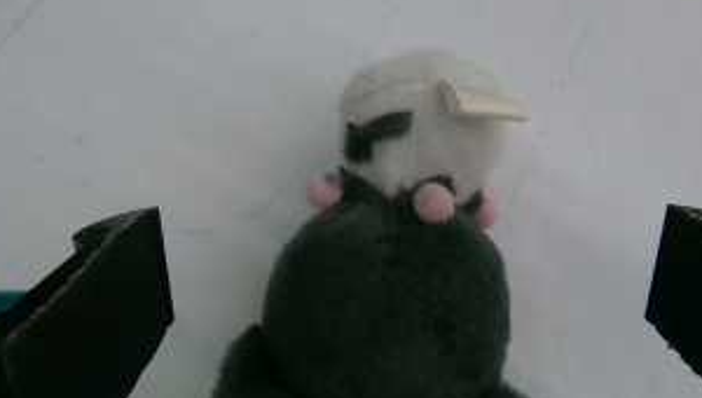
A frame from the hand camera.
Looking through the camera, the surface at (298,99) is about 7.5 inches away.
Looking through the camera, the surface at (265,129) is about 7.3 inches away.
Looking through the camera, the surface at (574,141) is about 7.3 inches away.
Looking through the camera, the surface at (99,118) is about 7.3 inches away.
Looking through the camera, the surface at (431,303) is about 4.5 inches away.
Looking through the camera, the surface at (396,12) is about 8.0 inches away.
